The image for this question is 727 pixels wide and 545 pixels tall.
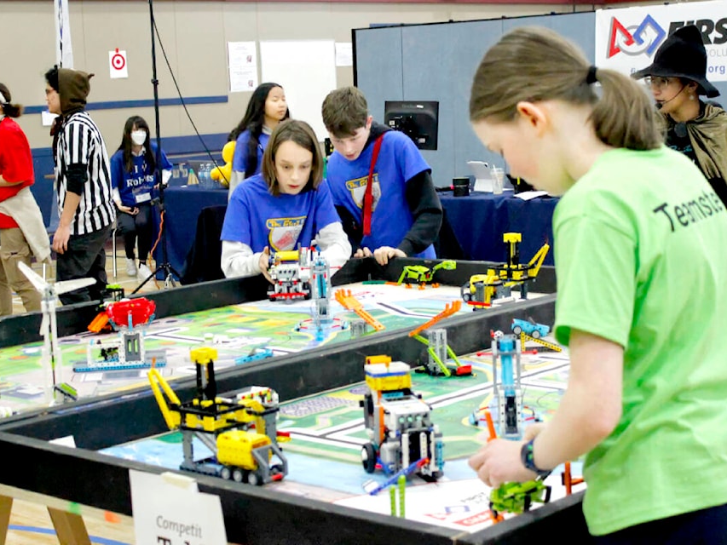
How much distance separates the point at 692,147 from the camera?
129 inches

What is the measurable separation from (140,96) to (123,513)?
351 inches

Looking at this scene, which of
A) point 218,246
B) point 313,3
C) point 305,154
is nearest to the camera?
point 305,154

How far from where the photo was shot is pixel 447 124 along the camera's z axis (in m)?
8.24

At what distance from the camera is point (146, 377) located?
7.78 feet

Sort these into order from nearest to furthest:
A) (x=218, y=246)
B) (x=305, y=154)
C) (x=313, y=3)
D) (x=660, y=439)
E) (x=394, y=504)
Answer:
(x=660, y=439) → (x=394, y=504) → (x=305, y=154) → (x=218, y=246) → (x=313, y=3)

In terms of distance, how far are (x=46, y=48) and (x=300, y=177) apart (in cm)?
677

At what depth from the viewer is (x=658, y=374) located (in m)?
1.19

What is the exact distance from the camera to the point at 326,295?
9.41 ft

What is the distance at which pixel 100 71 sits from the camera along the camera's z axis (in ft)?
32.2

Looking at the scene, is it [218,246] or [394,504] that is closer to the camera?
[394,504]

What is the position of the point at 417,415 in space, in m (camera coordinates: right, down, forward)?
(0.08, 0.21, 1.60)

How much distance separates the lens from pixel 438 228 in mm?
3853

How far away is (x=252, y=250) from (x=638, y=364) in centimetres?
236

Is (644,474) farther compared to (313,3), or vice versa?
(313,3)

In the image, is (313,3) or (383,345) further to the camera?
(313,3)

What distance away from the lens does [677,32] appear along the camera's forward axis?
10.6ft

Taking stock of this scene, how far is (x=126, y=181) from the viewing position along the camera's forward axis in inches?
305

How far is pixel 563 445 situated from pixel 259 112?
3.80m

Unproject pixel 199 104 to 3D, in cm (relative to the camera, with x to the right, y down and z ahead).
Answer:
(-159, -163, 1057)

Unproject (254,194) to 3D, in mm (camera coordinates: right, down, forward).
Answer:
(-343, -246, 3440)

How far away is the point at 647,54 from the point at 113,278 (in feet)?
13.5

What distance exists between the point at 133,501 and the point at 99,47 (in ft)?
29.0
